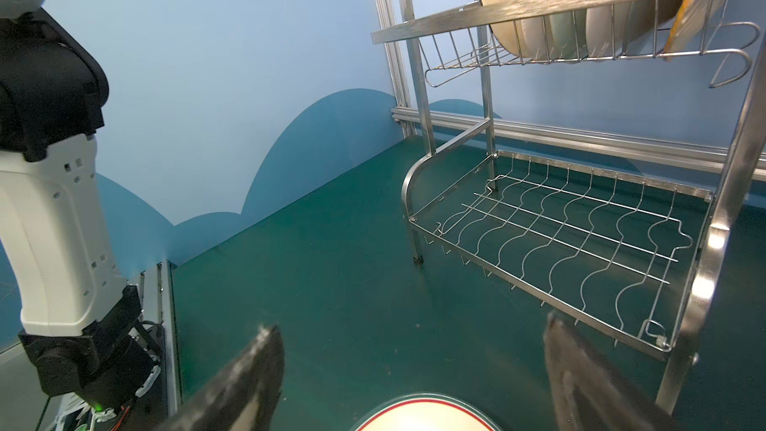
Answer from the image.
Input: If the dish rack near (x=611, y=243) were pushed directly away from the centre of the photo, which way would it move in the image, right or left?
Output: right
Input: Would tapping the dish rack near (x=611, y=243) from the left move it closer to the middle of the image?
Output: no
